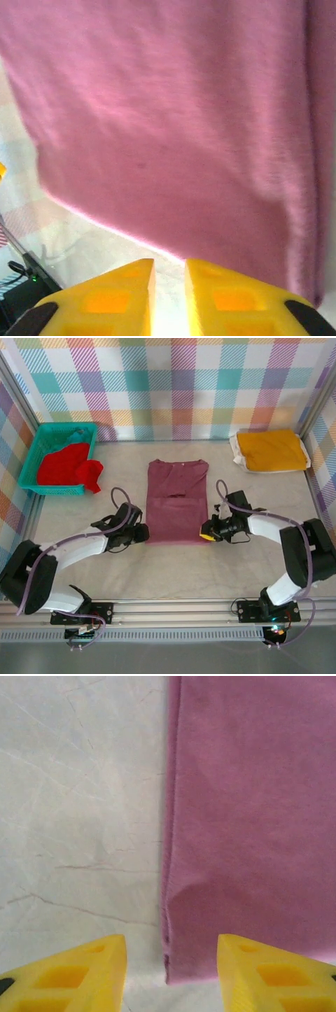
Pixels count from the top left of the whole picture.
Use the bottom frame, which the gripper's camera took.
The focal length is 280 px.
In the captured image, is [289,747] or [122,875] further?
[289,747]

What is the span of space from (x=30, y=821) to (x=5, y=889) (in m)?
0.03

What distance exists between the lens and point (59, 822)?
4.80 inches

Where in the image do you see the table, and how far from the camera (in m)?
(54, 816), 0.121 m

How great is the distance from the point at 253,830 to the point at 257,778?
3.0cm

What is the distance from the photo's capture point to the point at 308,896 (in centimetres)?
16.2

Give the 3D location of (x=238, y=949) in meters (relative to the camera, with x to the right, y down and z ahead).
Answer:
(0.020, 0.030, 0.077)

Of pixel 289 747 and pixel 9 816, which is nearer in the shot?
pixel 9 816

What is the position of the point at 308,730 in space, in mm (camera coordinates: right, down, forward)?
(88, -71, 169)

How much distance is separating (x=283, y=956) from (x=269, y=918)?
8.6 centimetres

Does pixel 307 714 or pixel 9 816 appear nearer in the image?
pixel 9 816

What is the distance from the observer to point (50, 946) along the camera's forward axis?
12.1cm

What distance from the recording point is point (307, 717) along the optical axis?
0.552ft

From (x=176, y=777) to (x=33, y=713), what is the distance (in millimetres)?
70

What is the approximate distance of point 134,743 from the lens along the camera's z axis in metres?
0.13

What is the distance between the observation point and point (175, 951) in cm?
13.6

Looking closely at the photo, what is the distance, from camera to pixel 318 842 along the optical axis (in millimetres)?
170

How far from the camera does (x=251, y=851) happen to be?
0.15 metres
